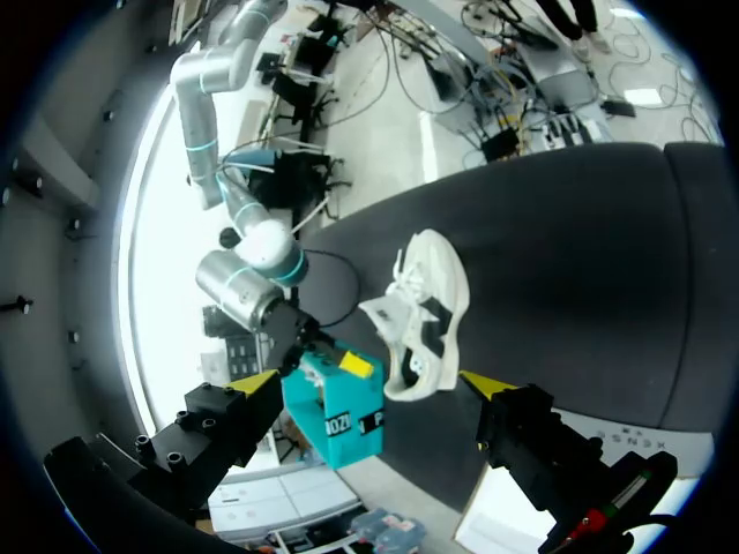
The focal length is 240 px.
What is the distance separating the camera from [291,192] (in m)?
2.104

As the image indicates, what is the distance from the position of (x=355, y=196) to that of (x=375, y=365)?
1.875 metres

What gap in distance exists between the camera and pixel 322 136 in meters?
2.817

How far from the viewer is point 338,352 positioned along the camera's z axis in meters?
0.351

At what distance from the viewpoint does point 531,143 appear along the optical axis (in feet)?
2.415

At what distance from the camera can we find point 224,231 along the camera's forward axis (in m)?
2.673

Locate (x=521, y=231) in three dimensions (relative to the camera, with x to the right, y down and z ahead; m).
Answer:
(0.215, -0.076, 0.297)

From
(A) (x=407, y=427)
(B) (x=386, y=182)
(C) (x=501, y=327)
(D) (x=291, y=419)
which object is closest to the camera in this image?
(C) (x=501, y=327)

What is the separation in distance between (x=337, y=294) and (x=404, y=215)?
1.177 feet

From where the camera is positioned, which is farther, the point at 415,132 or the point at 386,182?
the point at 386,182

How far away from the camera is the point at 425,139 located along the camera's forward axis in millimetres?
1371

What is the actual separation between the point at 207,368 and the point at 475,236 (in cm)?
307.2

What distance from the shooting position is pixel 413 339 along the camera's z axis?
352mm

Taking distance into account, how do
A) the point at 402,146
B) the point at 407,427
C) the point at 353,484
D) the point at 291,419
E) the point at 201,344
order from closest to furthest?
the point at 407,427 → the point at 402,146 → the point at 353,484 → the point at 201,344 → the point at 291,419

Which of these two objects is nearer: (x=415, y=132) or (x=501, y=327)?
(x=501, y=327)

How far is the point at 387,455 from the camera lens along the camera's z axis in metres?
0.553

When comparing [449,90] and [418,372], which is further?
[449,90]

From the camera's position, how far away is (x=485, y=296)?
1.154 ft

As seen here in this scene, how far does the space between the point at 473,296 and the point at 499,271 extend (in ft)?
0.199

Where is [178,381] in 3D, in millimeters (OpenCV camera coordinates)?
(-2588, 1308, 2312)

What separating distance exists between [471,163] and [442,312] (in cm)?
99.3

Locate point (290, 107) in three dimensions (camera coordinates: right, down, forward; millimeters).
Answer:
(-1281, -2786, 2961)

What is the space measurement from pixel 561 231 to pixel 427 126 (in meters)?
1.470
